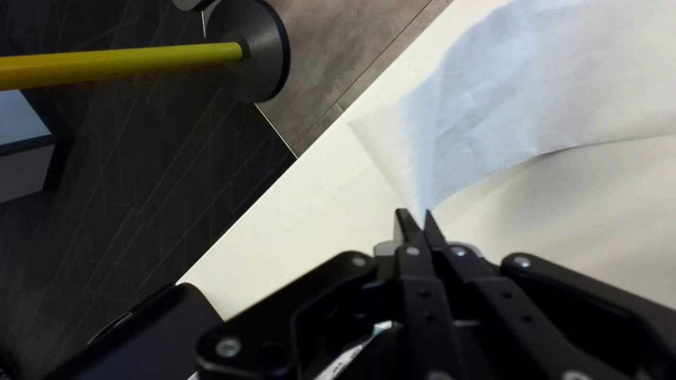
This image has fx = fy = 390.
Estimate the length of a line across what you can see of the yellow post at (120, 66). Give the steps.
Real size ≈ 6.2 cm
Edges: (119, 49), (121, 76)
Size in pixels = √((121 − 119)² + (76 − 49)²) = 27 px
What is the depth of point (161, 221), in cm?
216.8
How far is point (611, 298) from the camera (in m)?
0.10
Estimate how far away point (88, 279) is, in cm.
301.4
